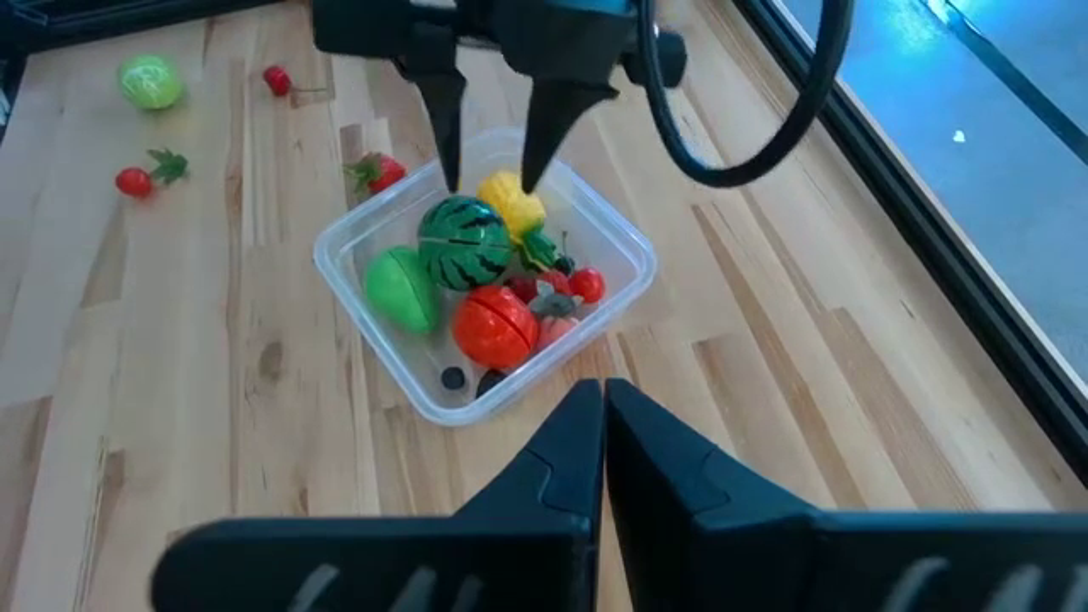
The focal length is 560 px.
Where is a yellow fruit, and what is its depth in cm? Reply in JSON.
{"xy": [519, 206], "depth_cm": 39.0}
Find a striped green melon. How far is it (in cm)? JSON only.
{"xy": [466, 249], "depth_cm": 36.2}
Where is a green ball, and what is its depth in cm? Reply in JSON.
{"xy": [153, 87], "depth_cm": 49.2}
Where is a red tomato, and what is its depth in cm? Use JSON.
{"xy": [587, 281], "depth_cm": 38.8}
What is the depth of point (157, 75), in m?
0.493
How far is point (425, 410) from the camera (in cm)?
34.5
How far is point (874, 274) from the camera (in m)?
0.402
